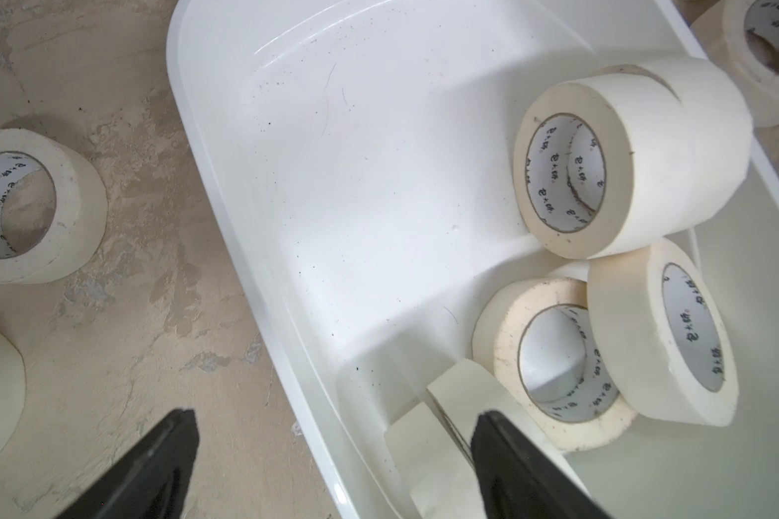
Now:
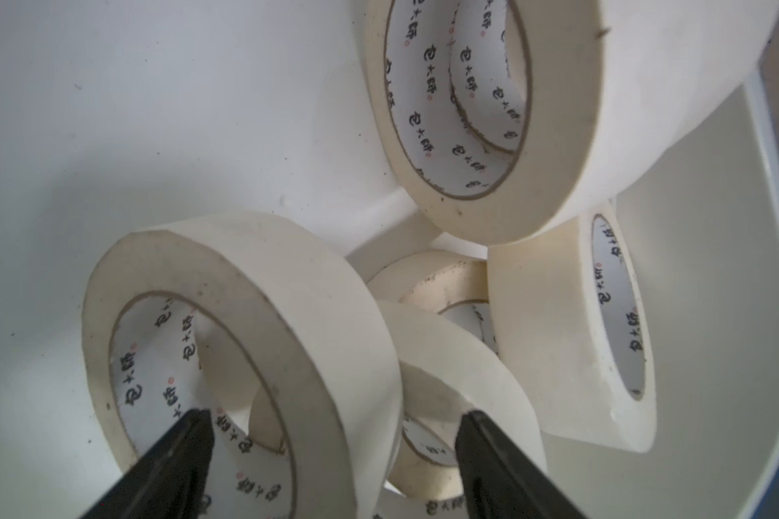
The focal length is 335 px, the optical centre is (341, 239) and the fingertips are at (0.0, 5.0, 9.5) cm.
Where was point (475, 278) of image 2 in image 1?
[578, 291]
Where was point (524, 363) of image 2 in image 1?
[610, 352]
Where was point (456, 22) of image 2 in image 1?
[573, 143]
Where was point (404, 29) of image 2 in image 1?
[540, 144]
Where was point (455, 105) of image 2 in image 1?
[570, 187]
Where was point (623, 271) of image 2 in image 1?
[706, 316]
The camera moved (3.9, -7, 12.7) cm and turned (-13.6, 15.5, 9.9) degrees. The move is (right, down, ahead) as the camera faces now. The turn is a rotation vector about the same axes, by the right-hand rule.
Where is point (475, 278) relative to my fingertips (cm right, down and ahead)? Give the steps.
Same point in image 1: (578, 291)
Lens distortion: small
With the camera's turn undone = (578, 291) rotated by (13.6, -15.5, -9.9) degrees = (460, 180)
Parallax in y = 180 - 278 = -98 px
Pixels from centre = 180 - 239 = -59 px
Depth = (focal length × move down - pixels from centre × move ahead) / parallax = (335 × (-7) - (-59) × 12.7) / (-98) = (-2345 - (-749.3)) / (-98) = -1595.7 / (-98) = 16.3 cm
Right of the camera = (x - centre x) × depth / focal length = (475 - 341) × 16.3 / 335 = 6.5 cm
Down from the camera = (y - centre y) × depth / focal length = (278 - 239) × 16.3 / 335 = 1.9 cm
From the fingertips = (right, down, depth) - fingertips = (6.5, 1.9, 16.3) - (0.0, 5.0, 9.5) = (6.5, -3.1, 6.8) cm
If I closed now, would that point be between the fingertips? no
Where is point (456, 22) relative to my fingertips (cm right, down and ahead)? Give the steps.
Same point in image 1: (573, 143)
Lens distortion: small
With the camera's turn undone = (573, 143) rotated by (13.6, -15.5, -9.9) degrees = (450, 37)
Parallax in y = 37 - 22 = 15 px
Pixels from centre = 37 - 239 = -202 px
Depth = (focal length × move down - pixels from centre × move ahead) / parallax = (335 × (-7) - (-202) × 12.7) / 15 = (-2345 - (-2565.4)) / 15 = 220.4 / 15 = 14.7 cm
Right of the camera ≈ 5.1 cm
Down from the camera ≈ -8.9 cm
From the fingertips = (right, down, depth) - fingertips = (5.1, -8.9, 14.7) - (0.0, 5.0, 9.5) = (5.1, -13.9, 5.2) cm
If I closed now, would that point be between the fingertips? no
